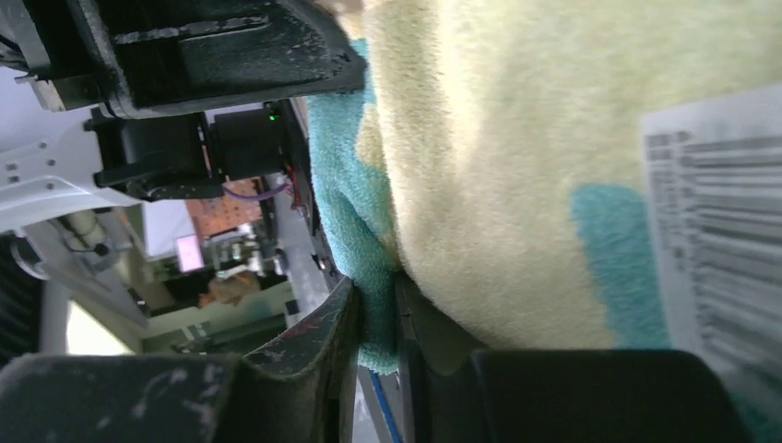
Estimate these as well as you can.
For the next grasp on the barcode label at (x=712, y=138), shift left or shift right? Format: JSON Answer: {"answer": "right"}
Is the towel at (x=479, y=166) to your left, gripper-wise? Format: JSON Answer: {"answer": false}
